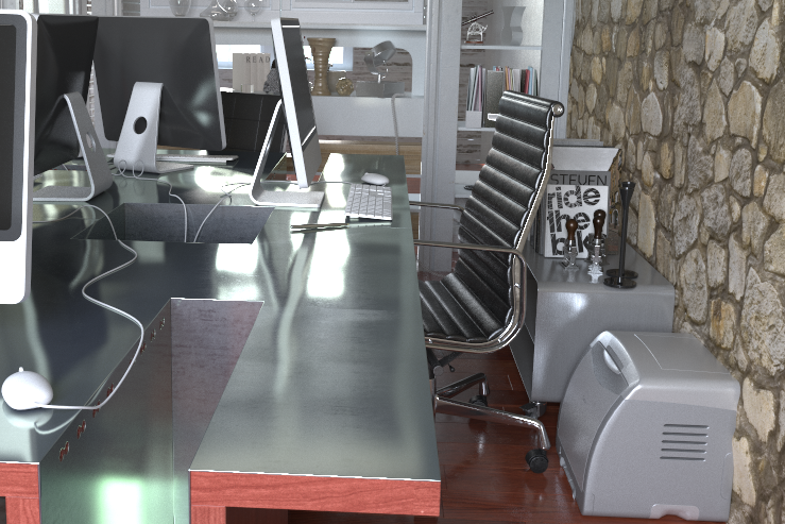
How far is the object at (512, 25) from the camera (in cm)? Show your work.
Endpoints: (514, 6), (512, 45)
Actual span ≈ 19.1 cm
Apparent span = √((514 − 512)² + (45 − 6)²) = 39 px
Focal length ≈ 940 px
Depth = focal length × actual span / apparent span = 940 × 19.1 / 39 = 460.4 cm
